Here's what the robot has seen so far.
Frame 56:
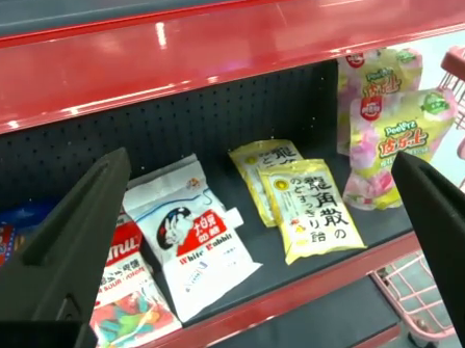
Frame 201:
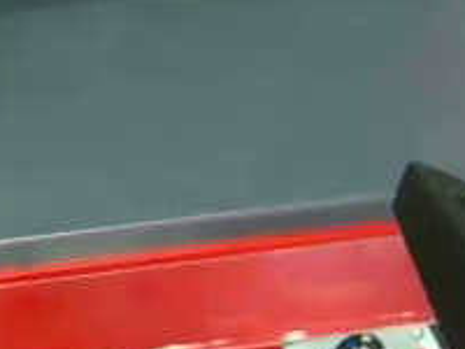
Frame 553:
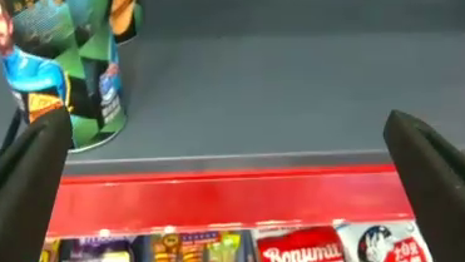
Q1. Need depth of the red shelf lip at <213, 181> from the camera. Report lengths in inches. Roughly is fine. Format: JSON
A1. {"estimate_in": 10}

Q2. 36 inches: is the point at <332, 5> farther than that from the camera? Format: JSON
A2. {"estimate": false}

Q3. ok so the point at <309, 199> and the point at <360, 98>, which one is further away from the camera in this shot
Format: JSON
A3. {"estimate": "point at <360, 98>"}

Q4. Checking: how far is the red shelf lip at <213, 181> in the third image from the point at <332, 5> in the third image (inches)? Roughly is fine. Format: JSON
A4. {"estimate_in": 9}

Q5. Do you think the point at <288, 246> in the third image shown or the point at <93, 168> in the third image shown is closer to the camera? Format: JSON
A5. {"estimate": "point at <93, 168> in the third image shown"}

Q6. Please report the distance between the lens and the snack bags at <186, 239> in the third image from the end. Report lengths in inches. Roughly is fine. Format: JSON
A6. {"estimate_in": 20}

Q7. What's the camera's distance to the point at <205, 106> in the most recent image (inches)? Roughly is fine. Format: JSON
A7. {"estimate_in": 11}

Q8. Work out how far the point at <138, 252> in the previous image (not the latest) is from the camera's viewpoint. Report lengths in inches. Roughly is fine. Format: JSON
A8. {"estimate_in": 10}

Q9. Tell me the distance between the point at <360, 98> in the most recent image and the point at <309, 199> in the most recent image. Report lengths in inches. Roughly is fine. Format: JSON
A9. {"estimate_in": 4}

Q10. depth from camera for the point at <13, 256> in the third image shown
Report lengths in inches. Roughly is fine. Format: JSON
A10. {"estimate_in": 3}

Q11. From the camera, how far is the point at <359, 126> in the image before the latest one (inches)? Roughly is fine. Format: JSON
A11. {"estimate_in": 12}

